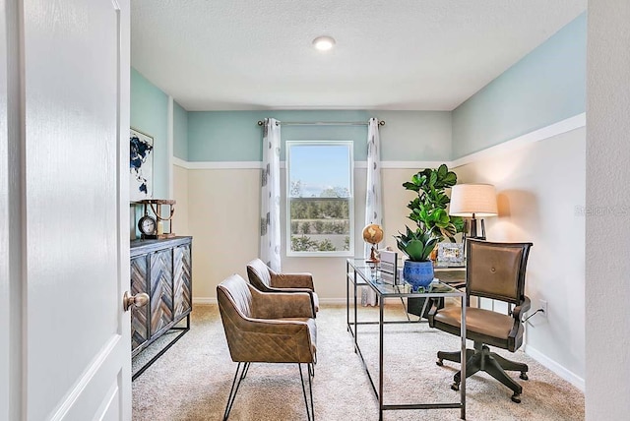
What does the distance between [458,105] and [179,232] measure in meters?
3.83

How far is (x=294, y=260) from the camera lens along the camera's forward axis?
449 cm

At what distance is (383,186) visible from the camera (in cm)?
450

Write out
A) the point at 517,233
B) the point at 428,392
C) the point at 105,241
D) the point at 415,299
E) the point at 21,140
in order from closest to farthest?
the point at 21,140
the point at 105,241
the point at 428,392
the point at 517,233
the point at 415,299

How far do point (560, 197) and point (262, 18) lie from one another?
2543mm

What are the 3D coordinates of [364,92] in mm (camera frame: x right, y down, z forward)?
(564, -1334, 3852)

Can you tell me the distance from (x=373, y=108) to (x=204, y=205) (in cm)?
256

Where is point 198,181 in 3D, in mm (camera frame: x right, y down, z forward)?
(-1546, -385, 4500)

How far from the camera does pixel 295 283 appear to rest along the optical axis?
3020 millimetres

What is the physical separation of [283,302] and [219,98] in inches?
105

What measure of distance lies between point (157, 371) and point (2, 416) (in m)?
2.53

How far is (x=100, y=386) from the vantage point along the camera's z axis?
826 mm

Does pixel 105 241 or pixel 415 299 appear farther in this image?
pixel 415 299

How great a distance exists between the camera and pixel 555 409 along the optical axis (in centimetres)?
213

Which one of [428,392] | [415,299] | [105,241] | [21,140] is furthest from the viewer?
[415,299]

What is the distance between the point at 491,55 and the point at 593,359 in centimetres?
287

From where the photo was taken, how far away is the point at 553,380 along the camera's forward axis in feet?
8.20

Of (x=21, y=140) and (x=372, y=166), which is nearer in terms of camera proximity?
(x=21, y=140)

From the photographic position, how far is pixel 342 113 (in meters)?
4.48

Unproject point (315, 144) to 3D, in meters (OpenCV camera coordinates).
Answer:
(0.01, -0.88, 4.51)

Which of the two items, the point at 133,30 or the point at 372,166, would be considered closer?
the point at 133,30

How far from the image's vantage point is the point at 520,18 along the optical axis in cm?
236

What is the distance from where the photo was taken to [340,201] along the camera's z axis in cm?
454
